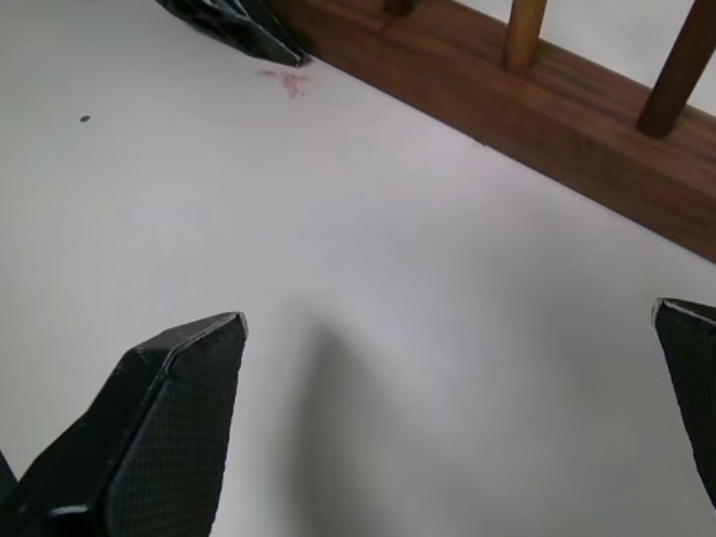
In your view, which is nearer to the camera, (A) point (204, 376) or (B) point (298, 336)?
(A) point (204, 376)

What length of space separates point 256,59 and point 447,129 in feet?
0.21

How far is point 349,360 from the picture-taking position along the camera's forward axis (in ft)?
0.43

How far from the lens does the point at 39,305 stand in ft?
0.48

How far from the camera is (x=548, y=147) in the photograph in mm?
145

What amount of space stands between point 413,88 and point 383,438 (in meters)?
0.10

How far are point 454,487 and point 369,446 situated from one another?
19 mm

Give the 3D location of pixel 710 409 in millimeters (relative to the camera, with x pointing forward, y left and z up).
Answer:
(79, -50, -20)

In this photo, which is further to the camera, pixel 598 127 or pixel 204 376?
pixel 598 127

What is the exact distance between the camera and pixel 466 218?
0.15m

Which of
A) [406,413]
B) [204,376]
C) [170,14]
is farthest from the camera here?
[170,14]

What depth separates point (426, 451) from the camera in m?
0.12

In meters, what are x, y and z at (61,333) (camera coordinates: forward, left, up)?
(0.140, 0.070, -0.015)

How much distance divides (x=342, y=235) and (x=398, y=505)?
66 mm

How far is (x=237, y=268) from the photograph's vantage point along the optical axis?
0.14 meters

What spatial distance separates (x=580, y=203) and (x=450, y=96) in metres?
0.04

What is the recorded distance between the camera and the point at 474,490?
0.11 m

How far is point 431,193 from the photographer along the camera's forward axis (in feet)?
0.50

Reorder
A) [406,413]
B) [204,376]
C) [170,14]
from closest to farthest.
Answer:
[204,376] < [406,413] < [170,14]

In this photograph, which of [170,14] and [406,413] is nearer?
[406,413]

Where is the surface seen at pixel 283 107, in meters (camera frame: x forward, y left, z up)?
(0.171, 0.021, 0.046)

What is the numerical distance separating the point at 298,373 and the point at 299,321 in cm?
1.3

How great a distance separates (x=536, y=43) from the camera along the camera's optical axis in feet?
0.47
